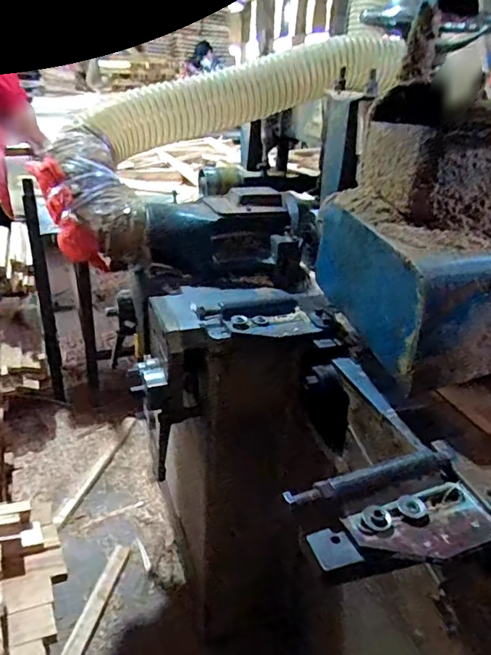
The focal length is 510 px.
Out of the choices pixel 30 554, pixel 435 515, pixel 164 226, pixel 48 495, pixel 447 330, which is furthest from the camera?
pixel 48 495

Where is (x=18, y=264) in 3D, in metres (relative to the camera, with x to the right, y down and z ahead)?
(-0.735, -0.205, 1.663)

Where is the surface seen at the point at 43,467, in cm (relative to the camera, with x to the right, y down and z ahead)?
(-63.7, 44.2, 162.1)

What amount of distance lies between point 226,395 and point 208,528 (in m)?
0.33

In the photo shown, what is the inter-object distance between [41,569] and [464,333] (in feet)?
1.94

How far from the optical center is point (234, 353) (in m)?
0.84

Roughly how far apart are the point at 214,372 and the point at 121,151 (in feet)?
1.63

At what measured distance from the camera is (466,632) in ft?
1.82

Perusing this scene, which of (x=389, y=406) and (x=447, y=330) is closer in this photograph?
(x=447, y=330)

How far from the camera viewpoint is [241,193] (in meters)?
1.02

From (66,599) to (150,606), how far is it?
209 mm

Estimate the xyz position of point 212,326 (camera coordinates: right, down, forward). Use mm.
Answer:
(-54, -2, 843)

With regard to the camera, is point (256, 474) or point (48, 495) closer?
point (256, 474)

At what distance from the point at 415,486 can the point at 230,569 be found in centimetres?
65.4

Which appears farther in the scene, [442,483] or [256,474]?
[256,474]

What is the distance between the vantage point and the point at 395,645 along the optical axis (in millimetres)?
681

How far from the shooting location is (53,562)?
653 mm

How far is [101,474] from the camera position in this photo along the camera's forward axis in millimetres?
1621

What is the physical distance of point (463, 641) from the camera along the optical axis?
562 millimetres

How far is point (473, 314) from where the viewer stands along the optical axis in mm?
593

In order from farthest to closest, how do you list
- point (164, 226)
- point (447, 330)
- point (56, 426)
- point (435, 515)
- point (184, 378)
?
point (56, 426), point (164, 226), point (184, 378), point (447, 330), point (435, 515)

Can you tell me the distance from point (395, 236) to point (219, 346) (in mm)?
335

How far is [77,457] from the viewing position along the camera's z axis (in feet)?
5.47
